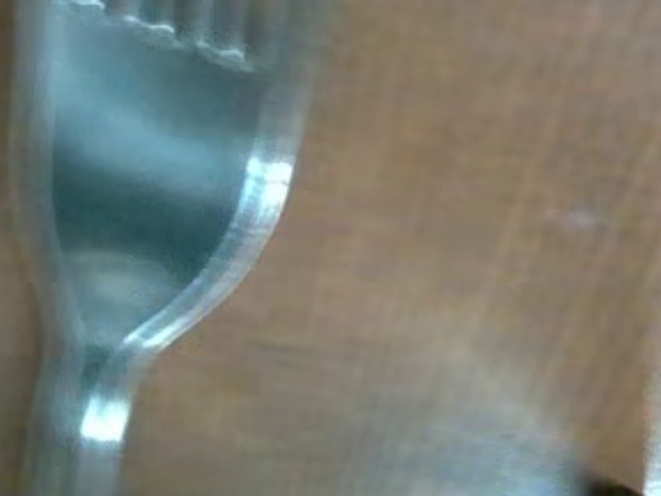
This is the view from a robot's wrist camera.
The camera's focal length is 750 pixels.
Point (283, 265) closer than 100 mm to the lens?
Yes.
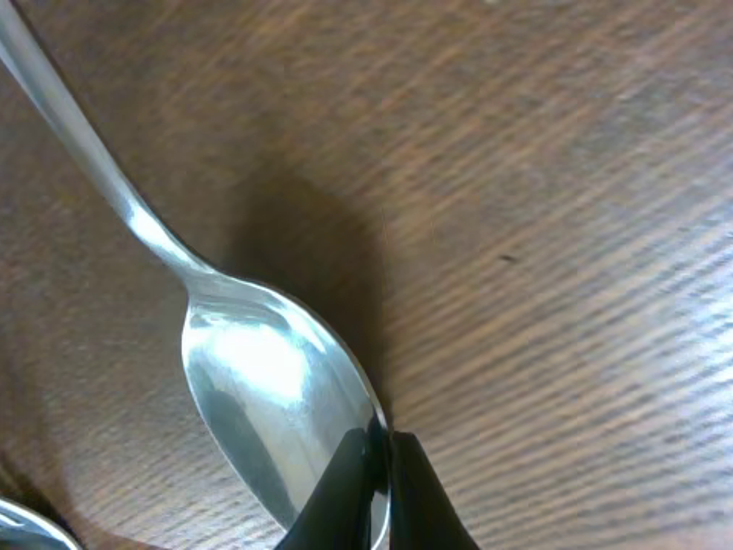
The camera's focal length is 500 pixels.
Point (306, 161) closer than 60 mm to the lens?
No.
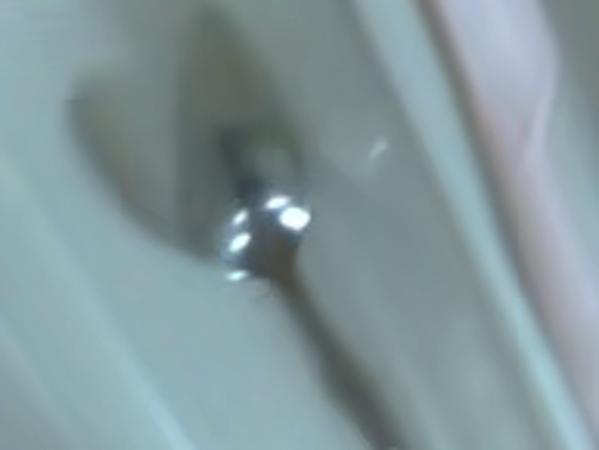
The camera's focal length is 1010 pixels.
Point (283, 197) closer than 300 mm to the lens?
Yes.
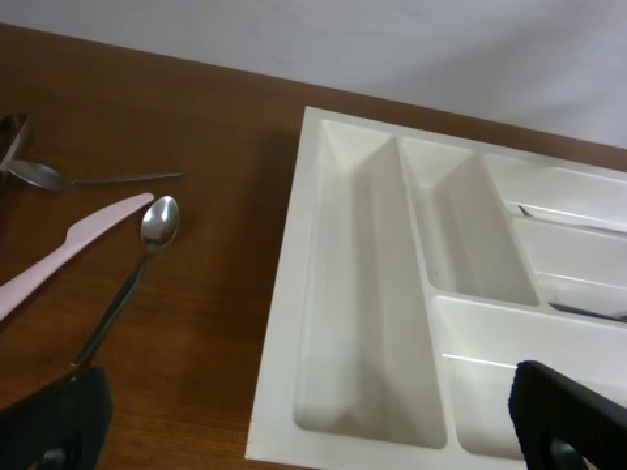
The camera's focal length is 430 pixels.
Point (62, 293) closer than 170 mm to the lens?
No.
